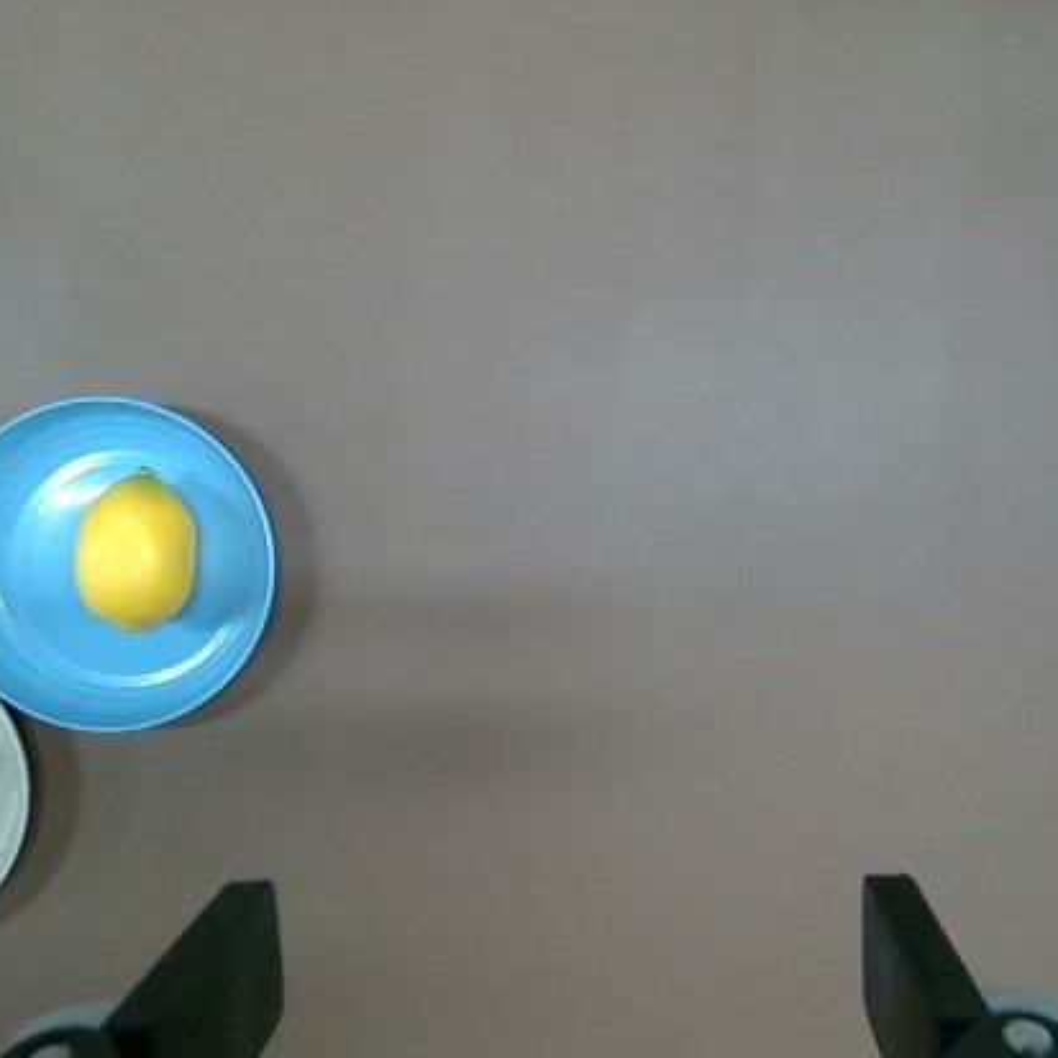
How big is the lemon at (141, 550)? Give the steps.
True span ≈ 7.4 cm
Edge pixels: (87, 605), (185, 507)
Span in the image = √((185 - 87)² + (605 - 507)²) = 139 px
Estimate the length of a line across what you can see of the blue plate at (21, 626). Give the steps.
True span ≈ 20.0 cm
Edge pixels: (103, 398), (103, 731)
Span in the image = 731 - 398 = 333 px
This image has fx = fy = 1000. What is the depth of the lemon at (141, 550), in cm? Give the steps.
Depth = focal length · true span / span in the image = 1000 · 7.4 / 139 = 53.2 cm
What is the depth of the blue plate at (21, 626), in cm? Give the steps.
Depth = focal length · true span / span in the image = 1000 · 20.0 / 333 = 60.1 cm
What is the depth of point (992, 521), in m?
0.629
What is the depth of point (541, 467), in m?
0.616
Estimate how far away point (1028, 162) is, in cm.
62.2
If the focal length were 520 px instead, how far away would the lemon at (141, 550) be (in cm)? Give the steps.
Depth = focal length · true span / span in the image = 520 · 7.4 / 139 = 27.7 cm
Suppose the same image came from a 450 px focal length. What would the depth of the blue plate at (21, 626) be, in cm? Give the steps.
Depth = focal length · true span / span in the image = 450 · 20.0 / 333 = 27.0 cm
